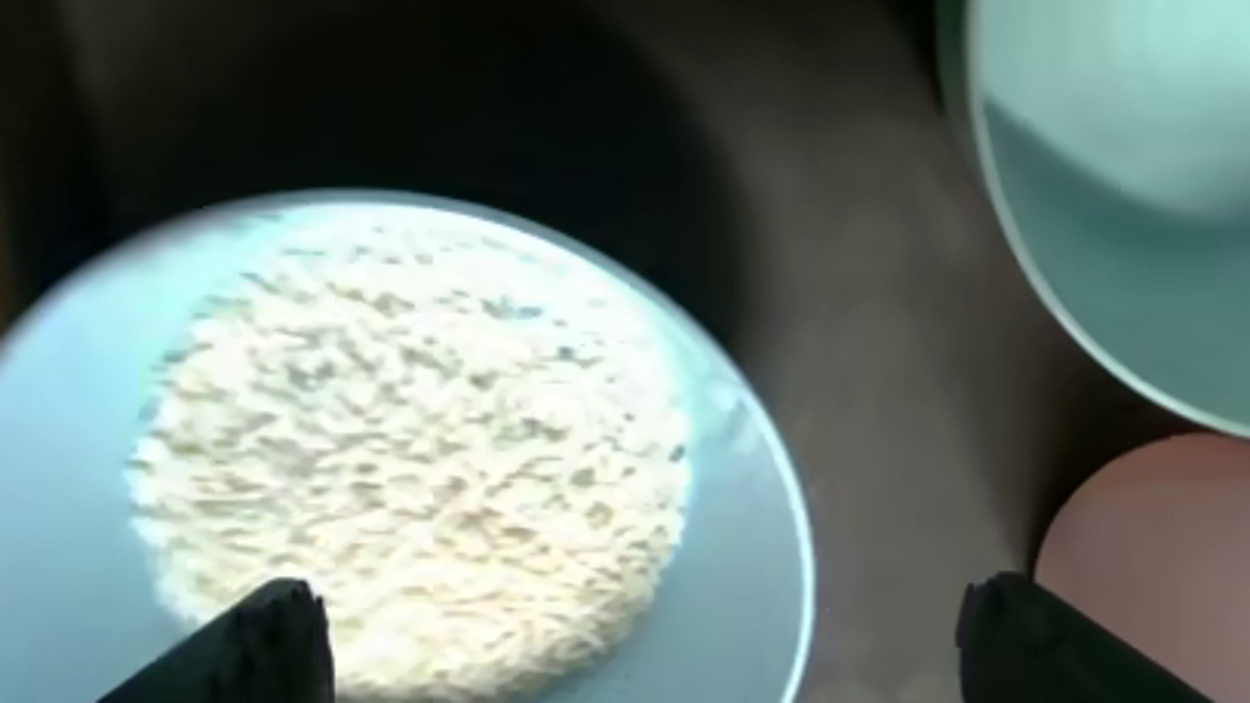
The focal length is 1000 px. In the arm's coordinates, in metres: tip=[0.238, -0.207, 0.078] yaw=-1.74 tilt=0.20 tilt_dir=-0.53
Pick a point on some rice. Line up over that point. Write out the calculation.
Rice: pixel (416, 440)
Spot straight below the gripper: (597, 350)
Offset right in the picture ≈ -0.032 m
Offset up in the picture ≈ -0.015 m
Picture right, in the arm's axes = (cos(yaw), sin(yaw)) = (cos(-1.74), sin(-1.74)) = (-0.168, -0.986)
Picture up, in the arm's axes = (-sin(yaw), cos(yaw)) = (0.986, -0.168)
Move = offset right × picture right + offset up × picture up = -0.032 × (-0.168, -0.986) + (-0.015) × (0.986, -0.168) = (-0.009, 0.034) m
New position = tip + move = (0.238, -0.207) + (-0.009, 0.034) = (0.229, -0.173) m
Length of the move = √((-0.009)² + 0.034²) = 0.035 m
Already lined up (within 0.02 m)? 0.035 ≥ 0.02, so no
